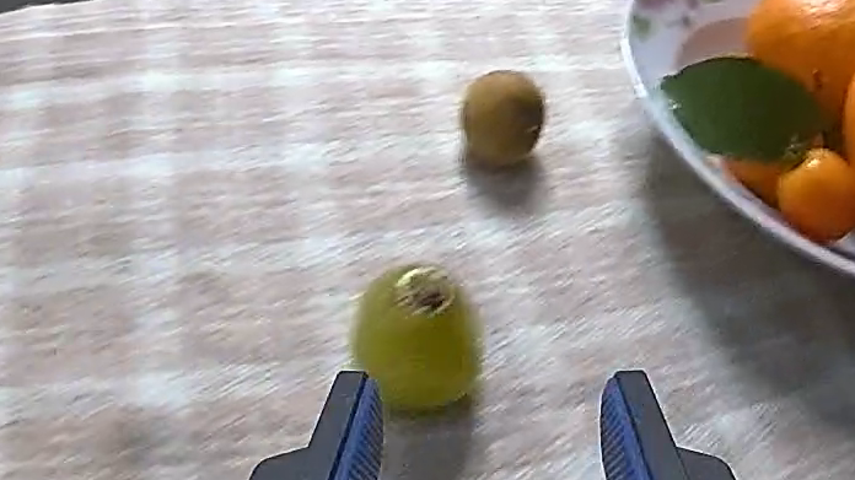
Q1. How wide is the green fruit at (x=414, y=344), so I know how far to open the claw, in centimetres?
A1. 2.9 cm

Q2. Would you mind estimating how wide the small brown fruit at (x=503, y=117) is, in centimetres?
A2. 2.5 cm

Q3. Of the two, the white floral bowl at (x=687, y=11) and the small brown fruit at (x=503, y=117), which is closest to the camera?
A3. the small brown fruit

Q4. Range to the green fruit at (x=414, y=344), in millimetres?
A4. 165 mm

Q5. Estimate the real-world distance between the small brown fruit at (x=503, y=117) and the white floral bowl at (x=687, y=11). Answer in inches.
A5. 4.2 in

